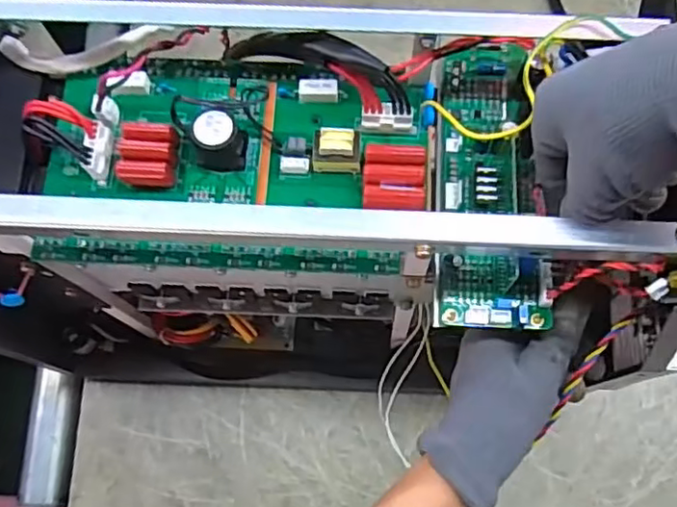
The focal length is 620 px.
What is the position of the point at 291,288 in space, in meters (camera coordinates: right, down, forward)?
(-0.032, 0.025, 0.427)

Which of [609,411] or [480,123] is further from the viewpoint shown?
[609,411]

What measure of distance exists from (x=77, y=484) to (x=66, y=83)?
35.3 cm

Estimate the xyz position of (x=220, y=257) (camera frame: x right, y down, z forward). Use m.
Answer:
(-0.064, 0.003, 0.343)

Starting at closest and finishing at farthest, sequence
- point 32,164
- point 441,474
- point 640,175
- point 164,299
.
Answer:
point 640,175 < point 441,474 < point 32,164 < point 164,299

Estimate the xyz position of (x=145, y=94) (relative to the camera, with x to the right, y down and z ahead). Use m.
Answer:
(-0.112, -0.092, 0.374)

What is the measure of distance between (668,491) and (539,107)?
1.327ft

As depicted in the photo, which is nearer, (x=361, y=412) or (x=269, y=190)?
(x=269, y=190)

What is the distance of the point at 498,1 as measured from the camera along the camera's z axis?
2.248 ft

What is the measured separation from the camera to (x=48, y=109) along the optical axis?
336 millimetres

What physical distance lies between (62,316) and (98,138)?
0.251 meters

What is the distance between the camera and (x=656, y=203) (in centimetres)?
27.1

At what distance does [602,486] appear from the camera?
524mm

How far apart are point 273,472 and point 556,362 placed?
0.302 metres

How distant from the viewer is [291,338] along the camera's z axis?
1.869ft

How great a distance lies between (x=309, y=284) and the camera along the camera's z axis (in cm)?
42.3

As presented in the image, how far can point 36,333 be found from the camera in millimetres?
527

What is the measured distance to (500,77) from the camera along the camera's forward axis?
1.257 feet

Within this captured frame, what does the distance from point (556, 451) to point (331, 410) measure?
0.202 m

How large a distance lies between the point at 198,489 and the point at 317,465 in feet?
0.349

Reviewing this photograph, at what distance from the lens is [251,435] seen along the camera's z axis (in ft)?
1.804

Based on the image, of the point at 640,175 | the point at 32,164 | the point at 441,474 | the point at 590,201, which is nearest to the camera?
the point at 640,175

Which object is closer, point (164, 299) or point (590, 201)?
point (590, 201)
